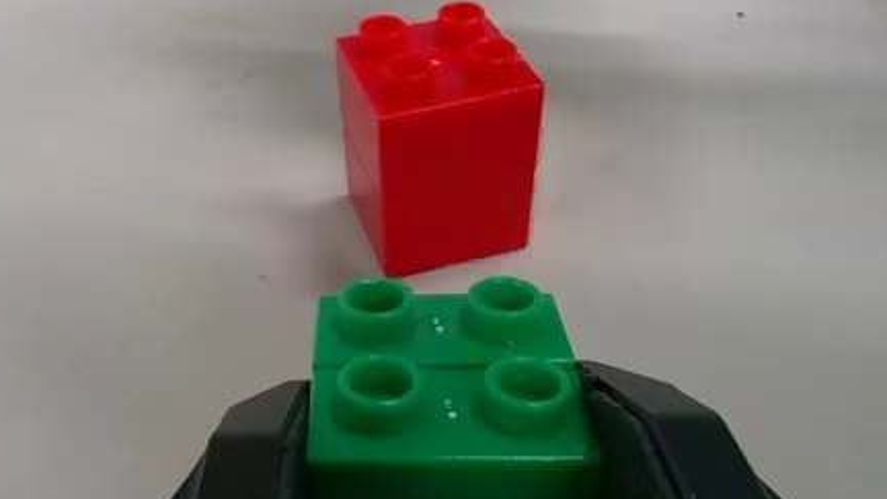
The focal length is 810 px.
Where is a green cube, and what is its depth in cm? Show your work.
Pixel: (448, 479)
Opposite edges: (315, 475), (598, 475)
Size in the image = 598 - 315 = 283 px
Actual size: about 2.9 cm
Depth = focal length * actual size / size in the image = 810 * 2.9 / 283 = 8.3 cm
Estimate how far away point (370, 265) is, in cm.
16.4
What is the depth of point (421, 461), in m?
0.081
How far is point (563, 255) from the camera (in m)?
0.163
